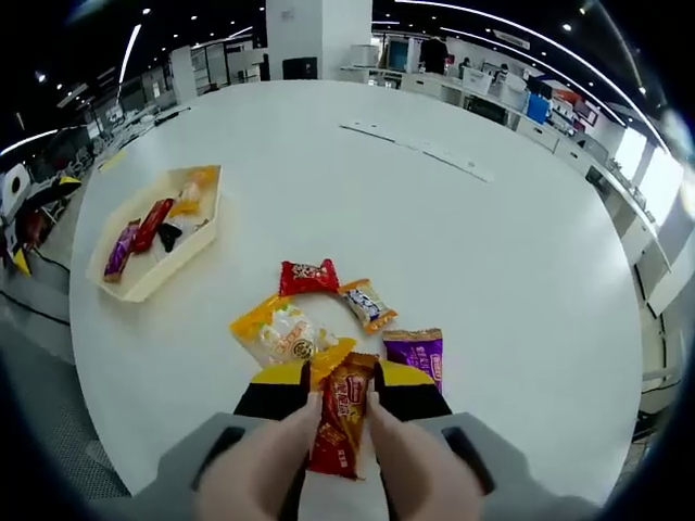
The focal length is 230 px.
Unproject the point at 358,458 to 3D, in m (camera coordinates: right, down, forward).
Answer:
(0.008, 0.116, 0.097)

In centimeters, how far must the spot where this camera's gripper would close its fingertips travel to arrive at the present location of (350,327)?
2.8

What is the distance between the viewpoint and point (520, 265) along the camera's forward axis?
0.626 feet

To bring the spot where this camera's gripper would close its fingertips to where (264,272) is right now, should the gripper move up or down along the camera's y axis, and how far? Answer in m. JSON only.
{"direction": "up", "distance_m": 0.046}

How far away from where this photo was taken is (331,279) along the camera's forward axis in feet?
0.558

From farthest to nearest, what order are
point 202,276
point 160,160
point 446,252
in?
point 160,160 > point 446,252 > point 202,276

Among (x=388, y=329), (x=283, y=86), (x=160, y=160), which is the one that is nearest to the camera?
(x=388, y=329)

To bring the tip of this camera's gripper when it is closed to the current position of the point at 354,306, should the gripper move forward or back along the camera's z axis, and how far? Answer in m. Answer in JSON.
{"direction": "forward", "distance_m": 0.029}

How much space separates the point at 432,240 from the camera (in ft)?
0.682

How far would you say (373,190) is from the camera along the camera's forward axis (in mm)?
254

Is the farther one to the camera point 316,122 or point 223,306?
point 316,122

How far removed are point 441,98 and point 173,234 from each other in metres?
2.415

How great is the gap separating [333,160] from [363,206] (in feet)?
0.368

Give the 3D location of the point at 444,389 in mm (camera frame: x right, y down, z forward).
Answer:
(67, 85, 126)

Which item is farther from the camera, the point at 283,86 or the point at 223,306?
the point at 283,86

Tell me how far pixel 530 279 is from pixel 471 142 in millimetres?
363

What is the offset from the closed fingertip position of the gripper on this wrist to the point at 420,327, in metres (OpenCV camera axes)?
(0.044, -0.008, 0.027)

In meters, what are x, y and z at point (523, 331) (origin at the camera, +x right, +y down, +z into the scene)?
(0.155, 0.060, 0.147)

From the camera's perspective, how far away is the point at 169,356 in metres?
0.130

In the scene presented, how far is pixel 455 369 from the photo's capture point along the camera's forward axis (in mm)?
134

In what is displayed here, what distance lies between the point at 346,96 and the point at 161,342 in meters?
0.789

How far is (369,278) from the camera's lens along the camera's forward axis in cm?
18.1

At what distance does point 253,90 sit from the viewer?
818 mm

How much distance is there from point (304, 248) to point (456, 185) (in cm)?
22.3

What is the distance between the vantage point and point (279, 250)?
19.7 cm

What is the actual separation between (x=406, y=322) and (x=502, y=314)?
0.090 meters

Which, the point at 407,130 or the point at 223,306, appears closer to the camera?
the point at 223,306
